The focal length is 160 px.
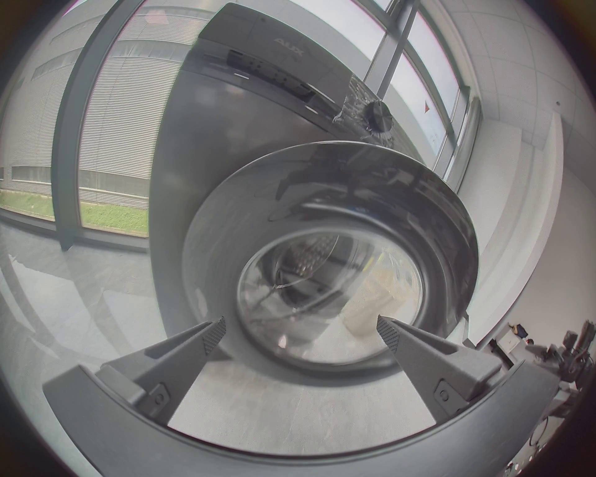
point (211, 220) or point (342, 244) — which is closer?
point (211, 220)

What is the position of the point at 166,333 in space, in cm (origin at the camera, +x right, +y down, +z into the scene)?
(-30.4, 22.3, 27.7)

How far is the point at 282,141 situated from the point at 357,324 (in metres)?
0.888

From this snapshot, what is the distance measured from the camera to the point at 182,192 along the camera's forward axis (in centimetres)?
17.4

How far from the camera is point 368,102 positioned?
0.667 feet

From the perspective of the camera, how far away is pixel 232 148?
17.4 centimetres

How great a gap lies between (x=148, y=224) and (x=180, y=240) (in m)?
0.052

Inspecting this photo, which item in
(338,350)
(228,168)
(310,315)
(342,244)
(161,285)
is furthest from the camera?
(338,350)

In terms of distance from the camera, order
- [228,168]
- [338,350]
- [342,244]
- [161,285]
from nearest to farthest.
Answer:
[228,168], [161,285], [342,244], [338,350]

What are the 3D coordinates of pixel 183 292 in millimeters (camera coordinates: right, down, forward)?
(-204, 98, 245)

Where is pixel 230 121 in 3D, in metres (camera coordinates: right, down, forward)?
(-0.078, -0.136, 0.156)

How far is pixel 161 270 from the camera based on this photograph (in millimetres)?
209

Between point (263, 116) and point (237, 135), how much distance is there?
0.131 ft

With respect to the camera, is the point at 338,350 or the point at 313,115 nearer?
the point at 313,115

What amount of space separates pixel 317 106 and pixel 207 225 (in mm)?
213

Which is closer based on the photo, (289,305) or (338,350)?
(289,305)

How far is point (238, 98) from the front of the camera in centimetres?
14.3

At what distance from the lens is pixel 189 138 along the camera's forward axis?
14.6 centimetres

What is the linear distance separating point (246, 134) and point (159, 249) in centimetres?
20.3

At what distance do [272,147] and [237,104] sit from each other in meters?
0.069

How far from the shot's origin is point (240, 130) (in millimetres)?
166

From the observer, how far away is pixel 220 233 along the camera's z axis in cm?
19.1

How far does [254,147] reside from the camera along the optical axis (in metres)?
0.184
